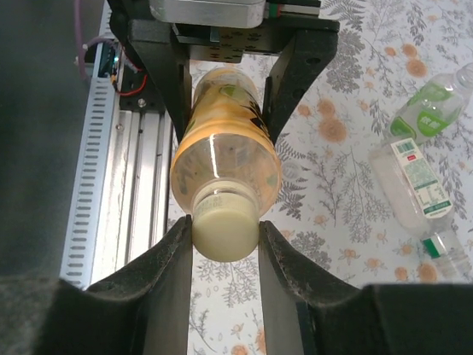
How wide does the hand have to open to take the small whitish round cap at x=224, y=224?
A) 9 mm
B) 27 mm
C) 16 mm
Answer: B)
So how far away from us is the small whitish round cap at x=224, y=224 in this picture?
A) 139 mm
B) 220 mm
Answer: A)
